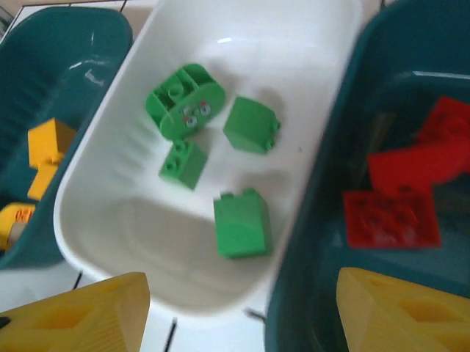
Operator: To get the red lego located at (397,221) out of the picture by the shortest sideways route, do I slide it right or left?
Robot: Right.
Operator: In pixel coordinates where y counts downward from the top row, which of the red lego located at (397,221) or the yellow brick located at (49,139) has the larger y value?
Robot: The red lego.
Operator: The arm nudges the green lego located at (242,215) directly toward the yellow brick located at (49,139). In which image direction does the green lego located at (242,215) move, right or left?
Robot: Left.
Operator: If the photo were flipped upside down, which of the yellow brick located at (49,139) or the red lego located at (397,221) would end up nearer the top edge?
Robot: The red lego.
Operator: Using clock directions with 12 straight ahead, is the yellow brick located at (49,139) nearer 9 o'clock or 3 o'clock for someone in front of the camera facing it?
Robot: 3 o'clock.
